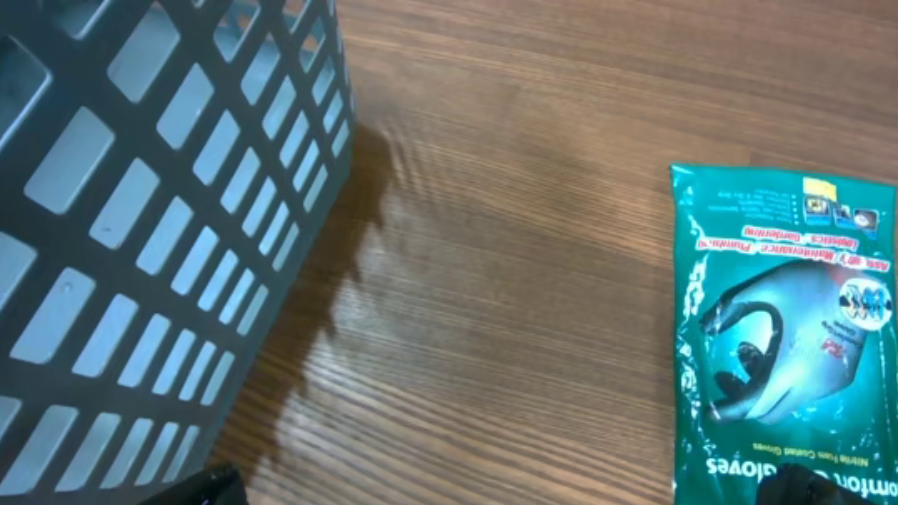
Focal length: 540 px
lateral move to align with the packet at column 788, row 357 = right: 0.16 m
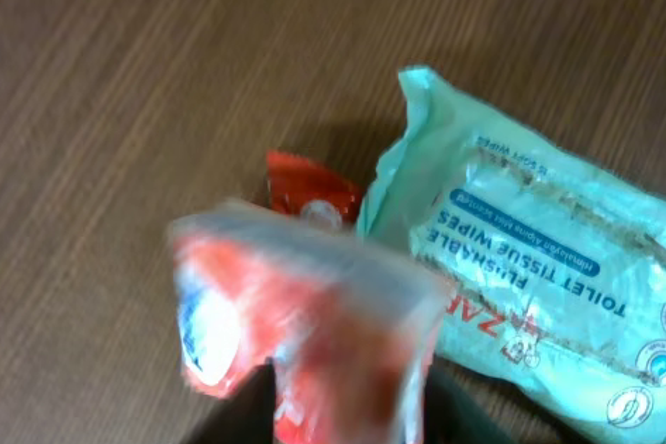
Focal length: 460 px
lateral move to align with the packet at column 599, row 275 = right: 0.07 m
